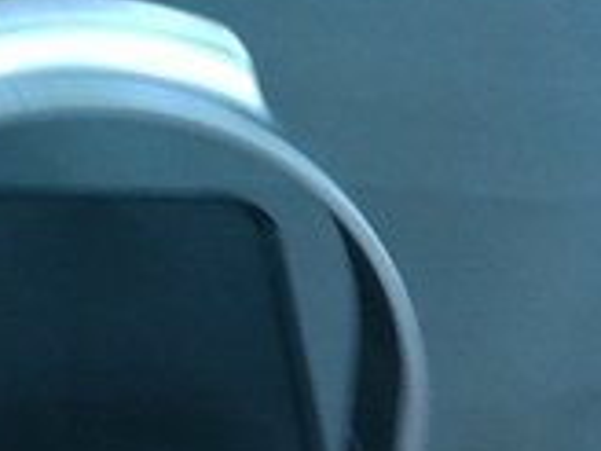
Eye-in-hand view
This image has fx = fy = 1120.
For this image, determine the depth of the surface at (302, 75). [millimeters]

519 mm

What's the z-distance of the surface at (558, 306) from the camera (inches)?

24.5 in

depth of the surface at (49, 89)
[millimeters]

175 mm

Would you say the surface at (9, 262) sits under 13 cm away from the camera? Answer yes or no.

no

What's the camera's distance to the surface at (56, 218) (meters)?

0.336 m

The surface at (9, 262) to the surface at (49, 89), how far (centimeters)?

15.3 cm

